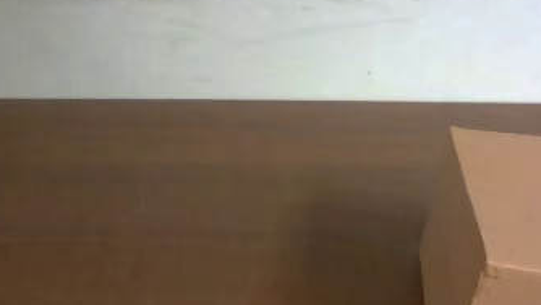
Query: What depth would a depth sensor at the camera report for the surface at (x=256, y=161)? Use a full sentence.
Result: From the viewpoint of this photo, the surface at (x=256, y=161) is 50.2 cm away.
Query: Is the surface at (x=67, y=271) less than 68 cm out from the lens? (Y/N)
Result: Y
Query: What's the distance from my viewpoint to the surface at (x=38, y=154)? Use a full sentence.
Result: The distance from the camera to the surface at (x=38, y=154) is 49.8 cm.
Query: Which one is more distant from the lens: the surface at (x=540, y=271) or the surface at (x=274, y=172)? Use a full sentence.
Result: Between the surface at (x=540, y=271) and the surface at (x=274, y=172), the greater distance from the camera belongs to the surface at (x=274, y=172).
Query: Would you say the surface at (x=191, y=211) sits under 30 cm away from the camera? (Y/N)
Result: N
Query: Give me the range from the camera to the surface at (x=509, y=46). Answer in a sentence.
Result: The camera's distance to the surface at (x=509, y=46) comes out to 61.8 cm.
Query: Any idea how far the surface at (x=67, y=271) is from the surface at (x=274, y=172)? Reply in plain English.
Result: Straight-line distance, the surface at (x=67, y=271) to the surface at (x=274, y=172): 20.7 cm.
